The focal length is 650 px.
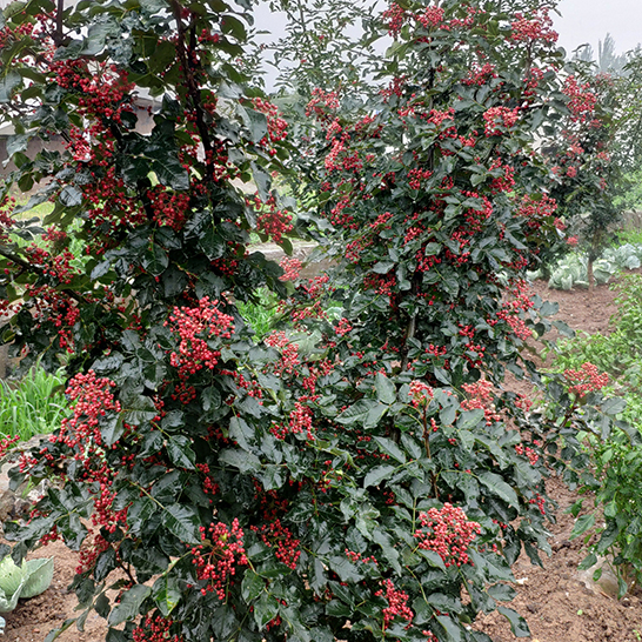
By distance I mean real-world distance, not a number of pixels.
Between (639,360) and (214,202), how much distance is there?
3.58 meters

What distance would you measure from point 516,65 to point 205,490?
1.97m

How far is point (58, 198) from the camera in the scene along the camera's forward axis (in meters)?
1.22

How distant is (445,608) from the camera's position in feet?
4.03

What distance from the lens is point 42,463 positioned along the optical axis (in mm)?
1211

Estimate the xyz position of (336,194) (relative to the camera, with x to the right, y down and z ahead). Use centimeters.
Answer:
(5, -44, 229)

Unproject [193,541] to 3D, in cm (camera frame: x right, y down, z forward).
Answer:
(-21, 36, 103)

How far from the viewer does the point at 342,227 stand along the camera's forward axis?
2.25 metres

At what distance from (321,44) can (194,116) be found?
11.2 ft

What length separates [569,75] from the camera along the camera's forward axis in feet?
8.00

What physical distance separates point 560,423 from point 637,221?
40.1ft

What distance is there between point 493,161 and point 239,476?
4.21ft

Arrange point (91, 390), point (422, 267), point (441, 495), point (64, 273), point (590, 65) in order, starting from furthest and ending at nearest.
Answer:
1. point (590, 65)
2. point (422, 267)
3. point (441, 495)
4. point (64, 273)
5. point (91, 390)

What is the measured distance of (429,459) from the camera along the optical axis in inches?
53.5

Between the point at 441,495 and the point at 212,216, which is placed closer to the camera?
the point at 212,216

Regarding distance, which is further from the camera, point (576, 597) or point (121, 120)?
point (576, 597)

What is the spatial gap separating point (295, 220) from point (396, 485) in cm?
66

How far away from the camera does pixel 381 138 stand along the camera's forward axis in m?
2.16

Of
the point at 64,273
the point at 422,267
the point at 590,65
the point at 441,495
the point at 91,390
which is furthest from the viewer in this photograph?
the point at 590,65

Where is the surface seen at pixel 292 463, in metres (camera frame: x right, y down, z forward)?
(-0.05, 0.26, 1.19)

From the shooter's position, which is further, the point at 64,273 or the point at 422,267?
the point at 422,267

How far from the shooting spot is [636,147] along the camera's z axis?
9391 mm

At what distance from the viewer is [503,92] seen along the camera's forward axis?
2.19m
